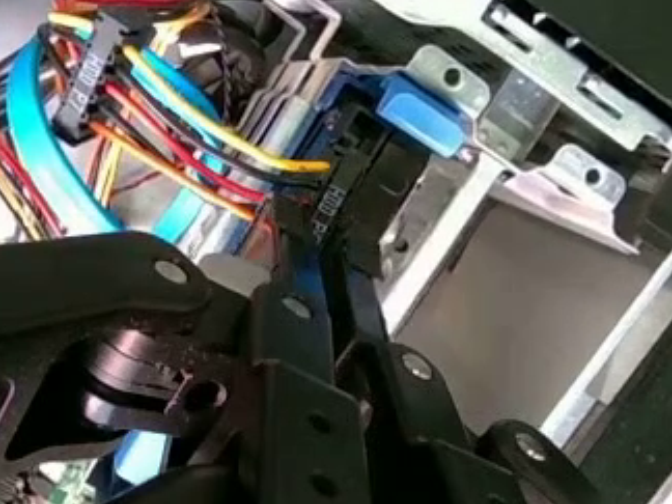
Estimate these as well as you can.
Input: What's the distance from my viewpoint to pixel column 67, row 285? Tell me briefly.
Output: That's 9.5 cm.
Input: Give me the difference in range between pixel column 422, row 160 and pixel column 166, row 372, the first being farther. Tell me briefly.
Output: The gap is 6.5 cm.
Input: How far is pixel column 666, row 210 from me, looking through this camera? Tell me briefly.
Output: 16.8 cm.
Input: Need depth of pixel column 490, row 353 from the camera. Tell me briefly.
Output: 25.7 cm.
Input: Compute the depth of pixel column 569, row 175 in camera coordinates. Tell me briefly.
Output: Roughly 17.3 cm.
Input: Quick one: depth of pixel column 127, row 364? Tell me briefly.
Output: Estimated at 10.6 cm.
